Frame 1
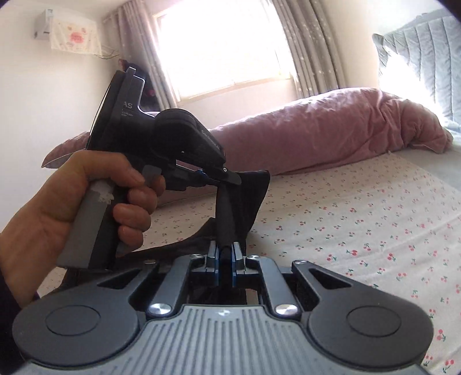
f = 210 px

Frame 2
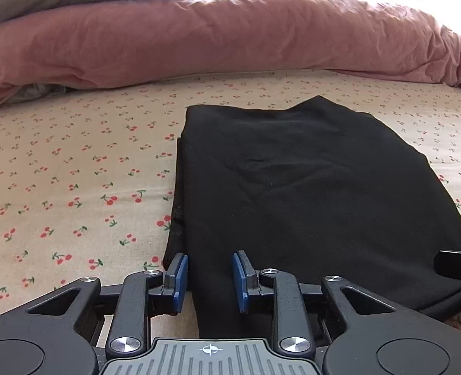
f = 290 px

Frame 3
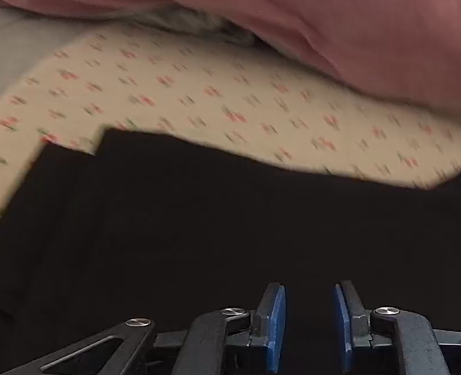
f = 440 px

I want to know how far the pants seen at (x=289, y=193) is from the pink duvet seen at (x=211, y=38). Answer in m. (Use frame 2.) 0.40
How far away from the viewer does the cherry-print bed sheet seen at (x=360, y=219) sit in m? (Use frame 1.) 0.35
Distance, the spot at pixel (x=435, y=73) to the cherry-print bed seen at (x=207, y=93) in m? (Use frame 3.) 0.24
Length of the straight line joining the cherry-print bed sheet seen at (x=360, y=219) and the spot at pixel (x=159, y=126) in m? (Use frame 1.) 0.38
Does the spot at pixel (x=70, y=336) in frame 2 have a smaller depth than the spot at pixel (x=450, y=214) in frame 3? yes
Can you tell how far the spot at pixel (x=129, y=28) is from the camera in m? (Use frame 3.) 0.49
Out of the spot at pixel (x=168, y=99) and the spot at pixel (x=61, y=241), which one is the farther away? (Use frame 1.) spot at pixel (x=168, y=99)
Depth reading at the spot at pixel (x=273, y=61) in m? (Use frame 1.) 2.04
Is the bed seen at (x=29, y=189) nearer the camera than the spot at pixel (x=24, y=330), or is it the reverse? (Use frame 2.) spot at pixel (x=24, y=330)
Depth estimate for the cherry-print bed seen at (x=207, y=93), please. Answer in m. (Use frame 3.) 0.40
